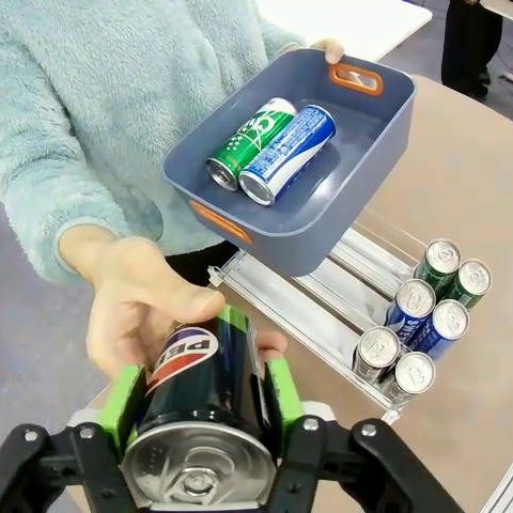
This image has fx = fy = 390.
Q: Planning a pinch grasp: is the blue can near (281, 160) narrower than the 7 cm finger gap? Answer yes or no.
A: Yes
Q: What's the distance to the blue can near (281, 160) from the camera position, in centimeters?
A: 40.7 cm
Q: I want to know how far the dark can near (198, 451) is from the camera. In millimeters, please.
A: 100 mm
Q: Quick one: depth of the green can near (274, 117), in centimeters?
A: 44.3 cm
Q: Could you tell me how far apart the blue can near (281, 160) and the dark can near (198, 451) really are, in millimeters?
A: 358 mm
